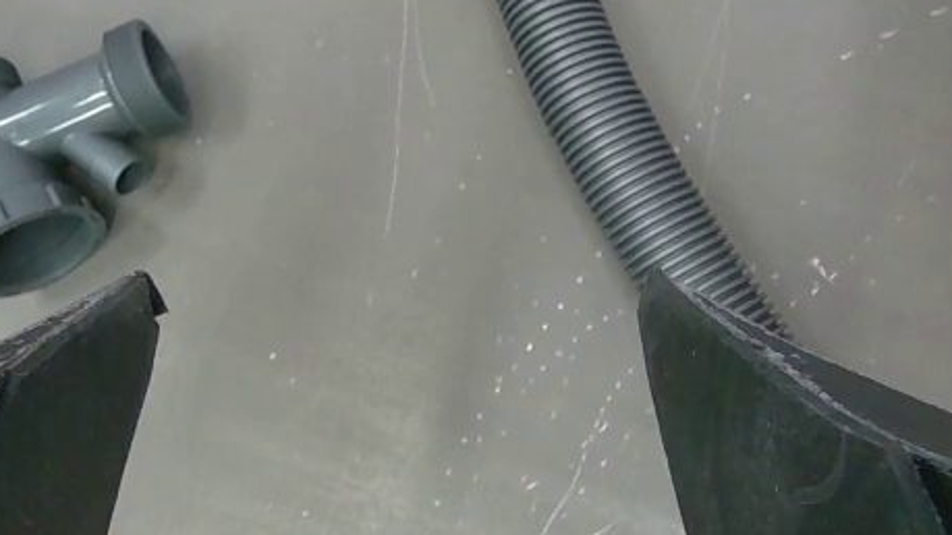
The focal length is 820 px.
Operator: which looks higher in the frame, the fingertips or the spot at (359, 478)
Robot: the fingertips
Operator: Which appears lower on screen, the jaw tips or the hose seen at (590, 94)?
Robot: the jaw tips
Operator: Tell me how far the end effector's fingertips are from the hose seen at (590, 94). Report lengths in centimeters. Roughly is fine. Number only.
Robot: 24
